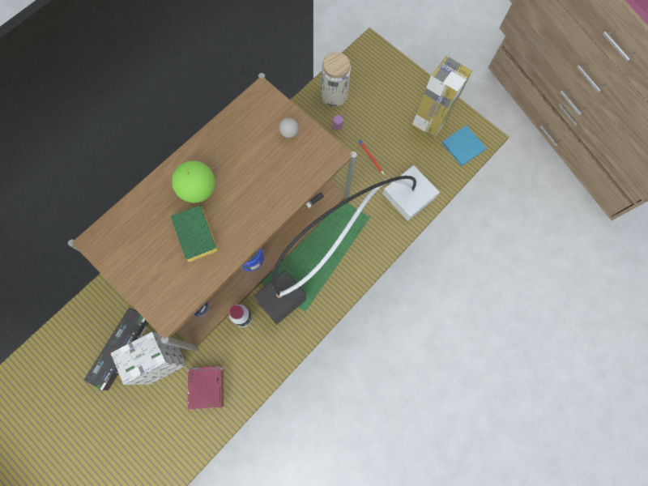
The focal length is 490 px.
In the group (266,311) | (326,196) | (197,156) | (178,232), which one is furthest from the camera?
(326,196)

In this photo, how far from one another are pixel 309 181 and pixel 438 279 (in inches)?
42.93

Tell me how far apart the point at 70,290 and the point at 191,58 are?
874 millimetres

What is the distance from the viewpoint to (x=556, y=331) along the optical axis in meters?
1.891

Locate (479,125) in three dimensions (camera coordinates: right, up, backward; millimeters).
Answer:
(419, 315, -1318)

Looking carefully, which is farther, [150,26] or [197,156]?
[150,26]

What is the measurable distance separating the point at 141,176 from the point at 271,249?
1.791 feet

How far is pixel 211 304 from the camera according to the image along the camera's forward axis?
45.60 inches

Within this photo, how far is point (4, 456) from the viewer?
1.075 metres

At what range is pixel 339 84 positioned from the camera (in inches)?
48.22

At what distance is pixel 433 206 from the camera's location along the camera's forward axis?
1253 millimetres

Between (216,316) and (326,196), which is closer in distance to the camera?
(216,316)

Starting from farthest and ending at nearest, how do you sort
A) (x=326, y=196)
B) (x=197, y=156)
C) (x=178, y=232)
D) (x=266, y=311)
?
1. (x=326, y=196)
2. (x=266, y=311)
3. (x=197, y=156)
4. (x=178, y=232)

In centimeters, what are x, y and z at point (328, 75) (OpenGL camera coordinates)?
(1.1, 41.0, -120.2)

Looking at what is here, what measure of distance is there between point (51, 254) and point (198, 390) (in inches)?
25.76

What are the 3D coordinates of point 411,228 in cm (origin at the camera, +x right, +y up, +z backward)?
(22.2, 3.6, -123.6)

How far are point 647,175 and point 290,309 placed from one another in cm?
129.1

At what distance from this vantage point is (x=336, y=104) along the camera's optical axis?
130.9cm

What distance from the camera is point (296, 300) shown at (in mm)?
1090

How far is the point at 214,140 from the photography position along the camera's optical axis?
101.9cm

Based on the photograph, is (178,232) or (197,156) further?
(197,156)

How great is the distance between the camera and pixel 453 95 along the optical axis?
111.7 cm

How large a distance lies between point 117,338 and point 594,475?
5.542 feet
